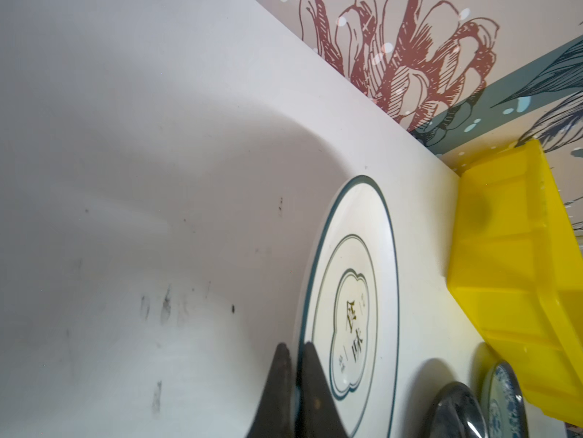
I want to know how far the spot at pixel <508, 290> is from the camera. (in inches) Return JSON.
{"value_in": 10.0}
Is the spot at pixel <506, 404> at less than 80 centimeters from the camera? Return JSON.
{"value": true}
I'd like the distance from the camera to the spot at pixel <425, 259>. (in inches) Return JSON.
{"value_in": 11.3}
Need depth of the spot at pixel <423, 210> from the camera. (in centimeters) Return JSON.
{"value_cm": 30.7}
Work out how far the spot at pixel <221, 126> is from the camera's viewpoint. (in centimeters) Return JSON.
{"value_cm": 15.5}
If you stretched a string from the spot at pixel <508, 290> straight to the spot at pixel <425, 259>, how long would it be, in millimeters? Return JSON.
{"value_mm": 80}
